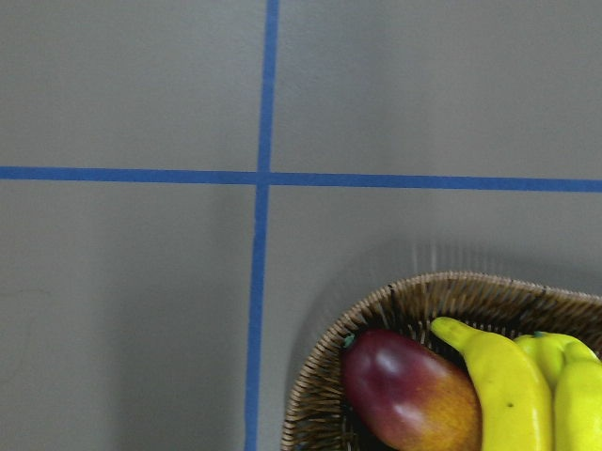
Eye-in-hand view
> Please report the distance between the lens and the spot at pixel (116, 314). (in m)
Roughly 0.319 m from the viewpoint.
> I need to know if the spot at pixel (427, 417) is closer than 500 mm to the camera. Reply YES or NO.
YES
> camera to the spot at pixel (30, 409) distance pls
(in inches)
It's roughly 12.3 in from the lens.
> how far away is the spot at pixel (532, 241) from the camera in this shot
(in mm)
Roughly 331 mm from the viewpoint.
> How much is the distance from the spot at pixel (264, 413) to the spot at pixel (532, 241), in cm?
Roughly 24.0 cm.
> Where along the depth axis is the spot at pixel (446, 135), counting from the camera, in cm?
33.6 cm, roughly.
